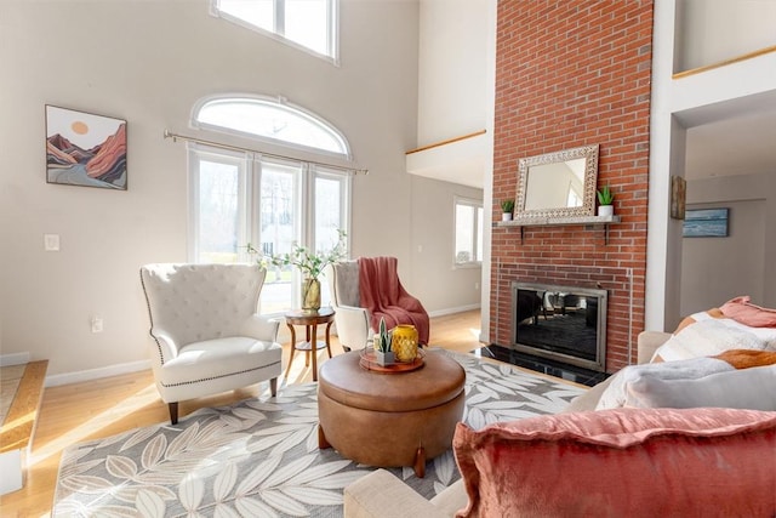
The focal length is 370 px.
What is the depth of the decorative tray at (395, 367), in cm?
204.7
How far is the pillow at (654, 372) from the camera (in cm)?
89.7
